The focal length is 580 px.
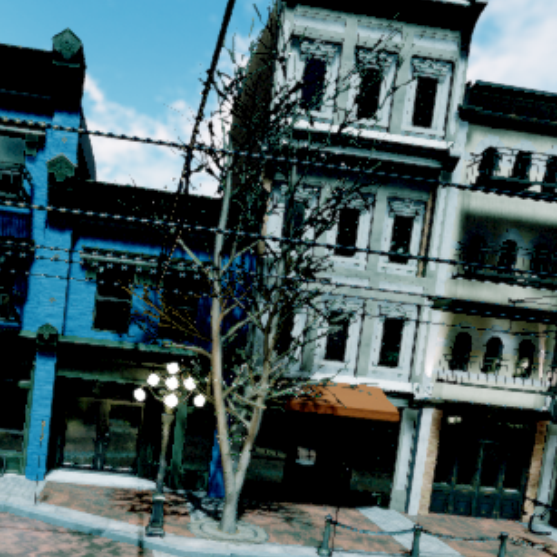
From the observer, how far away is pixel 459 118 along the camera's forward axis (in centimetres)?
1831

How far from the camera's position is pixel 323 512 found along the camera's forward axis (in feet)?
50.5

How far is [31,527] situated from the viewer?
10999 millimetres

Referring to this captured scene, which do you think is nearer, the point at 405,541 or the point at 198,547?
the point at 198,547

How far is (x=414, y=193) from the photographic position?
18.2 metres

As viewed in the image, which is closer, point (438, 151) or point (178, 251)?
point (178, 251)

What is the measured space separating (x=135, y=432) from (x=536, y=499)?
471 inches

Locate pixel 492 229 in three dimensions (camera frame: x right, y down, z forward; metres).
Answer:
(6.00, -1.19, 18.54)

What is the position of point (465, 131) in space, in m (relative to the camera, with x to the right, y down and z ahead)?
(5.04, -3.88, 18.43)

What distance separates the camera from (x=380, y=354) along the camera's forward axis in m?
17.3

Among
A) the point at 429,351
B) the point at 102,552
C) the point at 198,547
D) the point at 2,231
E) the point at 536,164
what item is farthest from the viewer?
the point at 536,164

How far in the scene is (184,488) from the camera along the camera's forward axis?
15.2 metres

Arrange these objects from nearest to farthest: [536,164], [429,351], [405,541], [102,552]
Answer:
[102,552]
[405,541]
[429,351]
[536,164]

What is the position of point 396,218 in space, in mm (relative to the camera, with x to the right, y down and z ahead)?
(3254, -1548, 18169)

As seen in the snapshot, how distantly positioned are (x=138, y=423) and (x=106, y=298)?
378cm

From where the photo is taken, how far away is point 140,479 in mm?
15641

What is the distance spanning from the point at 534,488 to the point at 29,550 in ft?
48.0

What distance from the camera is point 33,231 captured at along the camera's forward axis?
15.2 metres

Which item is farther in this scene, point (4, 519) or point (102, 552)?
point (4, 519)

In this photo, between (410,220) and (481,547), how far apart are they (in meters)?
9.16

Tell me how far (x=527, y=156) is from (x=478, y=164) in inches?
57.7

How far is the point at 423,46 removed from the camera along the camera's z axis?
59.9 ft

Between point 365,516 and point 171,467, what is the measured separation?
5.50 meters
